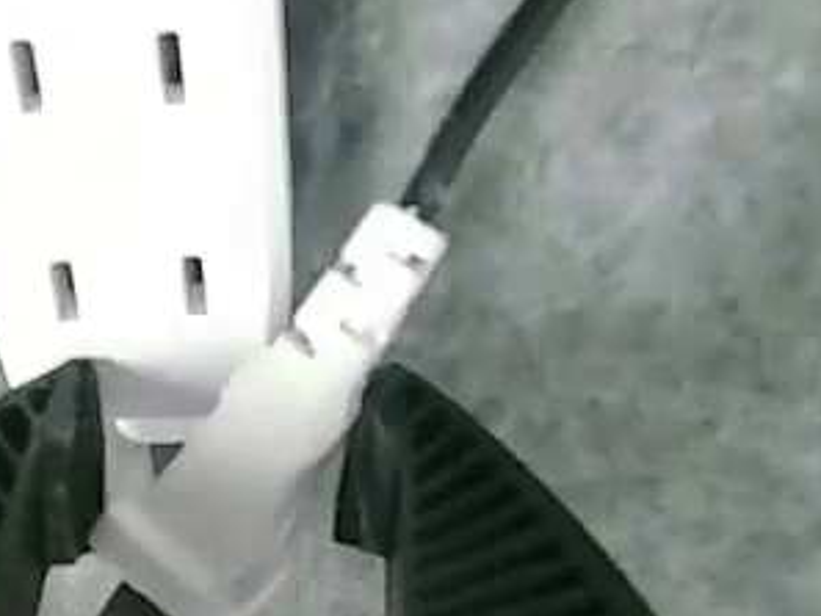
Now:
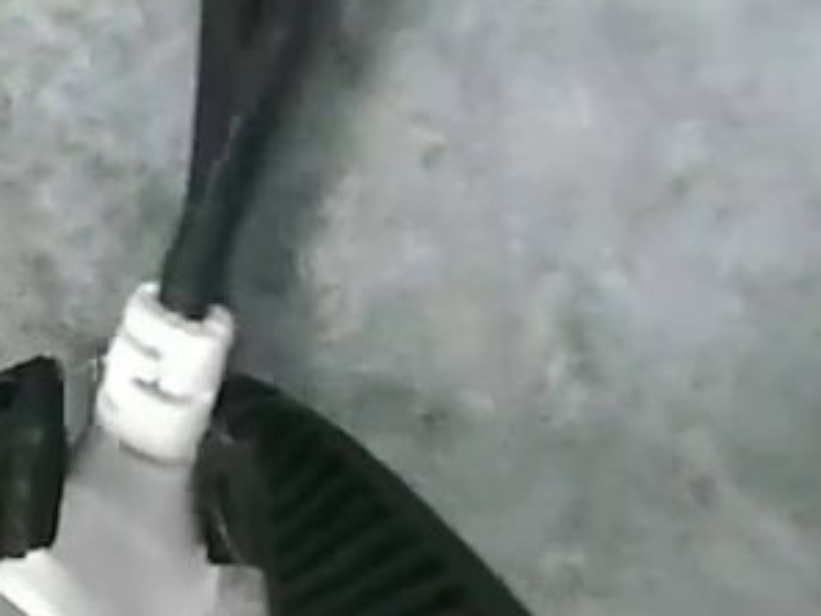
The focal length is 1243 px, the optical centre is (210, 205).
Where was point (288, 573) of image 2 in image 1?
on the gripper
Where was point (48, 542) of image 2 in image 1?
on the gripper
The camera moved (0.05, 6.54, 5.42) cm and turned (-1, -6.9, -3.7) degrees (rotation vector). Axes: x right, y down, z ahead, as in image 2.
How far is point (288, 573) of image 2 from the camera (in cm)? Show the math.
In image 1: it moves with the camera, so can't triangulate
Depth ~ 9.9 cm
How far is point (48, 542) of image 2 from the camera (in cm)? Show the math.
In image 1: it moves with the camera, so can't triangulate
Depth ~ 11.1 cm
